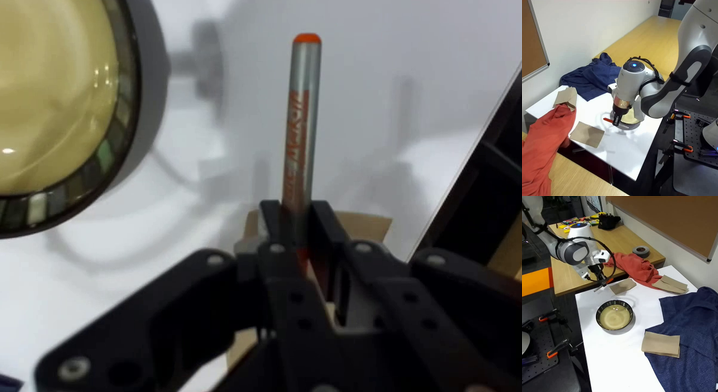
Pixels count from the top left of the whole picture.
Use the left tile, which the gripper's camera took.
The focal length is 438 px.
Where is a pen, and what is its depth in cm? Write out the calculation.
Pixel: (302, 132)
Endpoints: (285, 145), (314, 146)
Size in pixels = √((314 - 285)² + (146 - 145)²) = 29 px
Real size ≈ 1.1 cm
Depth = focal length · real size / size in pixels = 438 · 1.1 / 29 = 16.6 cm
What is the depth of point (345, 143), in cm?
29.3
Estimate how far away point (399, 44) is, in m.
0.26
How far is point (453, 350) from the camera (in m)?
0.08
